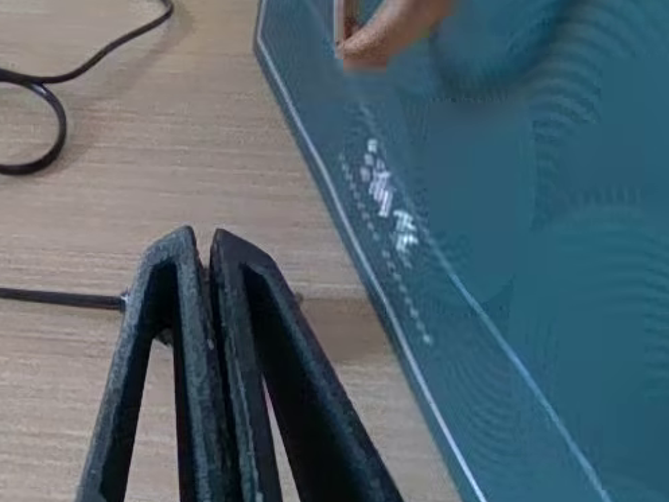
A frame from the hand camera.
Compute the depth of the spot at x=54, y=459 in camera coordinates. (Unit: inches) 9.0 in
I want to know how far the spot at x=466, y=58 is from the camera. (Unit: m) 0.210 m
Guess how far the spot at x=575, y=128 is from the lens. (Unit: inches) 7.1 in
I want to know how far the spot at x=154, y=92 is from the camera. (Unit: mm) 360 mm
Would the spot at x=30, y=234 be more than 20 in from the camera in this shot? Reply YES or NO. NO
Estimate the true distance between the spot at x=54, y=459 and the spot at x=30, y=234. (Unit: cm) 9.3 cm
